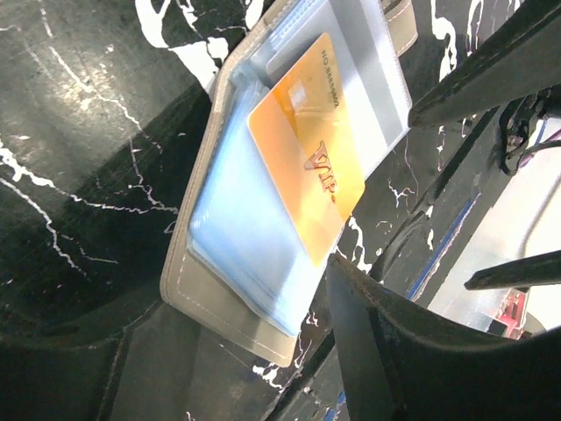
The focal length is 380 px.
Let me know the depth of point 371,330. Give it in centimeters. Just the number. 8.4
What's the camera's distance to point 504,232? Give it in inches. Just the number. 20.7
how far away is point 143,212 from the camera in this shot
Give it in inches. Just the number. 5.0
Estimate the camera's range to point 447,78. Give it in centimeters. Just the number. 12.5
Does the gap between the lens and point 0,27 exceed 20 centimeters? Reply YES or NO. NO
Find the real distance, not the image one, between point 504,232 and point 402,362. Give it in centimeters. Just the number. 54.3
